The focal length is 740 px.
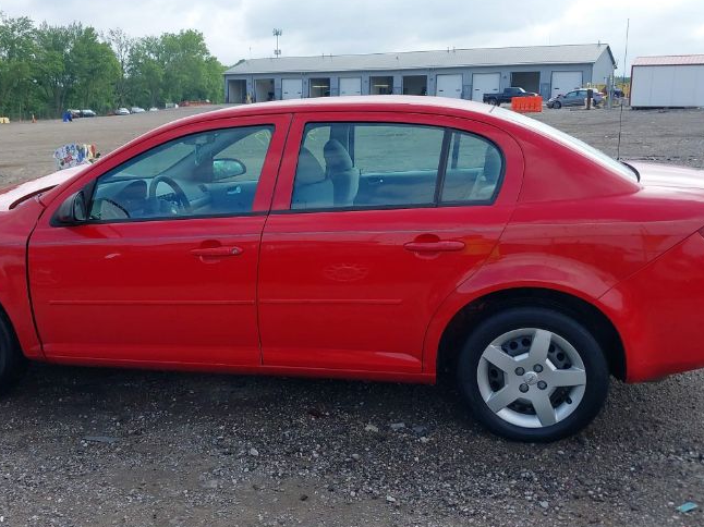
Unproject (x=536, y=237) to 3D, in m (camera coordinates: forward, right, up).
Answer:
(3.60, 0.89, 0.12)

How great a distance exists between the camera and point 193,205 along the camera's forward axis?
4.08 meters

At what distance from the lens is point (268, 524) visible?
3259mm

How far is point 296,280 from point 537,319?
122 centimetres

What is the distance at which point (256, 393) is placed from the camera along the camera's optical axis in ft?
14.9

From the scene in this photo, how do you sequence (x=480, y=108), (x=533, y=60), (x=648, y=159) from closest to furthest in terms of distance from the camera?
(x=480, y=108), (x=648, y=159), (x=533, y=60)

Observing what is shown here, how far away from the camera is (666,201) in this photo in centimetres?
360

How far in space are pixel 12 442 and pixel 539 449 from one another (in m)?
2.82

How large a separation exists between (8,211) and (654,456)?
3.79m

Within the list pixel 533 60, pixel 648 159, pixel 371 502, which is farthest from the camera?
pixel 533 60

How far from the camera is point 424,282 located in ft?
12.2

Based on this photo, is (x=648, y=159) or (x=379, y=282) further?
(x=648, y=159)

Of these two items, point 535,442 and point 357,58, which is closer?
point 535,442

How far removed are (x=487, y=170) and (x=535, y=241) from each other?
453 millimetres

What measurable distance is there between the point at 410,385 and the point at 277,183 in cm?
160

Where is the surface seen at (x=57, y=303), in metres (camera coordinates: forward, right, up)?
(4.15, -1.68, -0.23)

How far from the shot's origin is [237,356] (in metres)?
4.04

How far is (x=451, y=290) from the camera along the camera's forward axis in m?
3.69

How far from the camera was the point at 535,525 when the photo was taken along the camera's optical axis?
3.24m

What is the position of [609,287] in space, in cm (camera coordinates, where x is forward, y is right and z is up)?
(359, 123, -12)

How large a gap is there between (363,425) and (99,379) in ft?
6.15

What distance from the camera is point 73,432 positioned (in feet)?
13.5
